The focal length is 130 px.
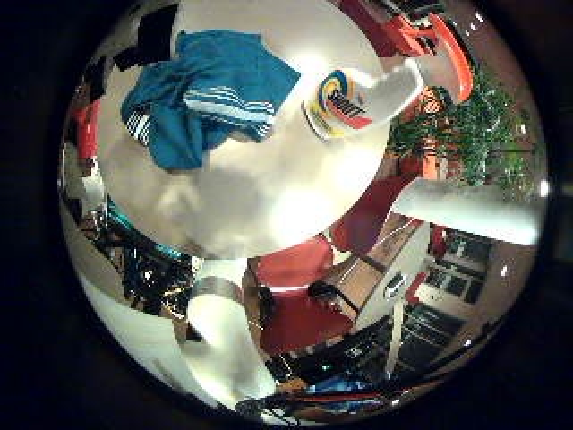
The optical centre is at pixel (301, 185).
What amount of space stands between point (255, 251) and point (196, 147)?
0.221 metres

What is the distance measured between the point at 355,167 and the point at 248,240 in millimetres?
306

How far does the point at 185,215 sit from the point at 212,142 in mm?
141

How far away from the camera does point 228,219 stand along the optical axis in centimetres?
22.1

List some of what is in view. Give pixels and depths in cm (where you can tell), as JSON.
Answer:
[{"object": "green plant", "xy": [470, 126]}, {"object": "round white table", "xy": [233, 197], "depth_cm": 22.5}, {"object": "wooden counter", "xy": [367, 287], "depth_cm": 173.8}]

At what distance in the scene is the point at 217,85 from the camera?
5.91 inches

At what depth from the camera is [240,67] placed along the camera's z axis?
0.197 meters

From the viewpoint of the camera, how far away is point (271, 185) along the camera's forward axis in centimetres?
25.4

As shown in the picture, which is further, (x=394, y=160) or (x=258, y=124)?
(x=394, y=160)

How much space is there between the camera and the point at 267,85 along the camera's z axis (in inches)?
9.16

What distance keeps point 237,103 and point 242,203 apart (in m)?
0.169

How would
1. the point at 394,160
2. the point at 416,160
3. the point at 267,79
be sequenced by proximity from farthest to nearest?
the point at 394,160 → the point at 416,160 → the point at 267,79

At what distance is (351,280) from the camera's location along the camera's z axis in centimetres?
184.7

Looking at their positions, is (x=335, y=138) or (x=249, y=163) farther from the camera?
(x=335, y=138)

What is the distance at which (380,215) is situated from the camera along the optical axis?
0.462m

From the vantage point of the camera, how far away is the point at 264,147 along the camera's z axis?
0.245 meters

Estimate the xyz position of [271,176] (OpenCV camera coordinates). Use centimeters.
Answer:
(-6.6, -0.2, 25.4)

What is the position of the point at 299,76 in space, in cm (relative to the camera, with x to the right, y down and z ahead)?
(-1.3, -22.8, 26.1)
